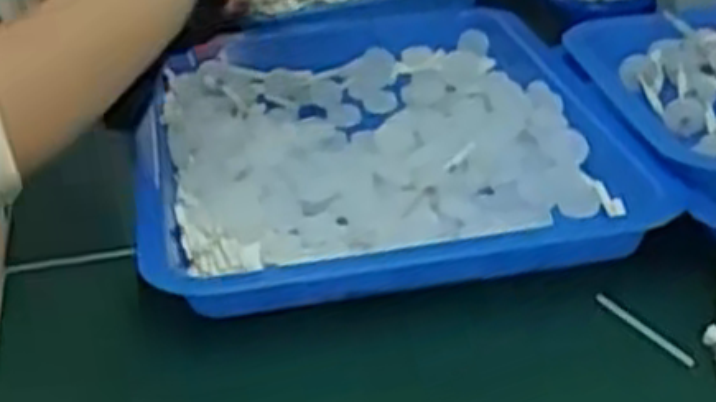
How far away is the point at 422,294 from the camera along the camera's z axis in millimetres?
576

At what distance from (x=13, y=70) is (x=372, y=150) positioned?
0.672 ft

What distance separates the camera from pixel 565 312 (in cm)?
55.9

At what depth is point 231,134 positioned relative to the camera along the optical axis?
0.710 m

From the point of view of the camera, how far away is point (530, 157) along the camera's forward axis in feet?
2.231

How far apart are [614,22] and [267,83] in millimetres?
231

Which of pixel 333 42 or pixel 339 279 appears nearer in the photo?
pixel 339 279

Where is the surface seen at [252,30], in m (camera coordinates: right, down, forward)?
(-0.074, -0.120, 0.823)

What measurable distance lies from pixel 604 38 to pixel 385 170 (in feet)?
0.627

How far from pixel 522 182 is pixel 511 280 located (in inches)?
3.69

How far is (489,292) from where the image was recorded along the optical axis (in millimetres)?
577

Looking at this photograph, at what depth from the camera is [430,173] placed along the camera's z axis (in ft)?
2.083

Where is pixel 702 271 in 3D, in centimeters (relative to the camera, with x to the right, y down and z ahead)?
(15.3, 3.1, 54.8)

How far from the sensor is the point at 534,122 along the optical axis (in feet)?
2.296

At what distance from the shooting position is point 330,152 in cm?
68.6

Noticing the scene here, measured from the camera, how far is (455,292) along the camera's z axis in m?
0.578

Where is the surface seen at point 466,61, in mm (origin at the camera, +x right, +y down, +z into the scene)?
(73, -95, 810)

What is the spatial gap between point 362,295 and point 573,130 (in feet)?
0.599

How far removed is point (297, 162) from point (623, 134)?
0.585ft

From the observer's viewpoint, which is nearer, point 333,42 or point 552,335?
point 552,335
